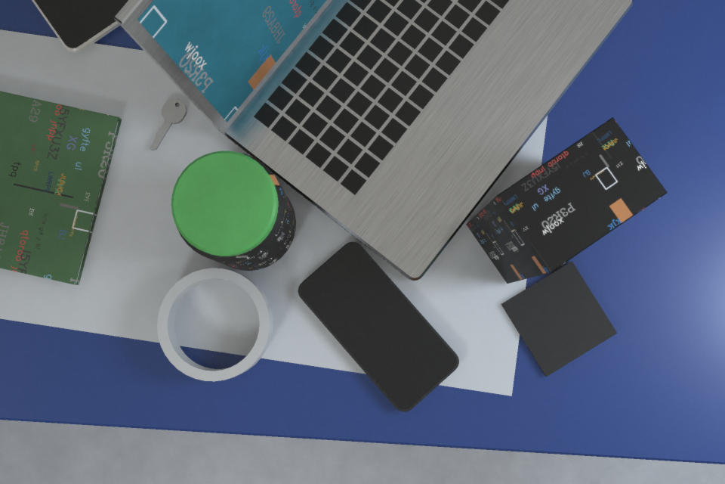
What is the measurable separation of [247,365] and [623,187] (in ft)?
1.06

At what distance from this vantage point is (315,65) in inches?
26.26

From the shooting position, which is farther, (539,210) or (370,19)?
(370,19)

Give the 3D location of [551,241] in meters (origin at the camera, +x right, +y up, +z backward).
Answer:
(0.125, 0.000, -0.507)

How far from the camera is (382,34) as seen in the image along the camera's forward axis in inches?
26.37

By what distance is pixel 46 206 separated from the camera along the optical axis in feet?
2.16

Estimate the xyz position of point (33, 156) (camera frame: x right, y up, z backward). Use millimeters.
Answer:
(-284, 74, -663)

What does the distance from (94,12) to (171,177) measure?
16.1 cm

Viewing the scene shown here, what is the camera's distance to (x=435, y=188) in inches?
25.86

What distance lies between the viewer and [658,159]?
67.3 centimetres

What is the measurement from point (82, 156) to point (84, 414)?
0.22 metres

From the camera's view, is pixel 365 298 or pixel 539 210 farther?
pixel 365 298

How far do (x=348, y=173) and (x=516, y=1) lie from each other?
0.694ft

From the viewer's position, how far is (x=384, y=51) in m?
0.67

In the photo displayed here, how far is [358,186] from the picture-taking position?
0.66 meters

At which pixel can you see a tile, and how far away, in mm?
(559, 318), 655 mm

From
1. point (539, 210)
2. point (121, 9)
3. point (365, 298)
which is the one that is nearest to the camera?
point (121, 9)

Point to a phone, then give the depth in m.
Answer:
(378, 327), 0.649 m

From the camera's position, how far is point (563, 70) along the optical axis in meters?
0.67
